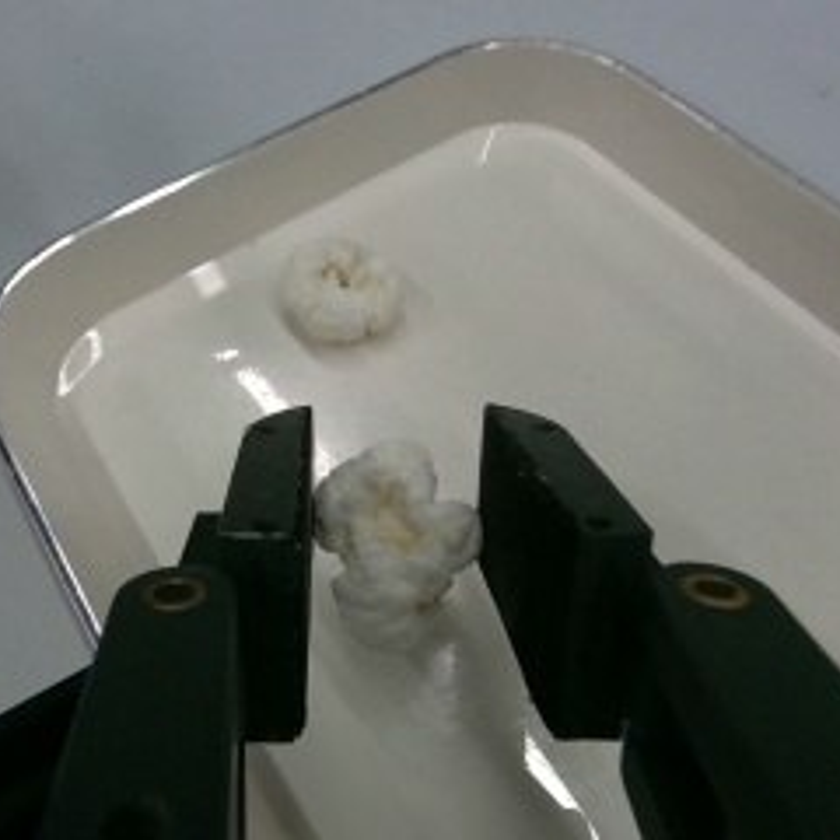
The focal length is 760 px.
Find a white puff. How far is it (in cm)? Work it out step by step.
Pixel: (344, 288)
Endpoints: (285, 290), (400, 290)
Apparent size = 400 - 285 = 115 px
True size ≈ 2.2 cm
Depth = focal length · true size / apparent size = 760 · 2.2 / 115 = 14.5 cm
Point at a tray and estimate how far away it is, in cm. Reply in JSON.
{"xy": [824, 414], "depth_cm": 13.6}
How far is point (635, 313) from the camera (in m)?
0.15
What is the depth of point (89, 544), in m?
0.13
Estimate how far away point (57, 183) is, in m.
0.18
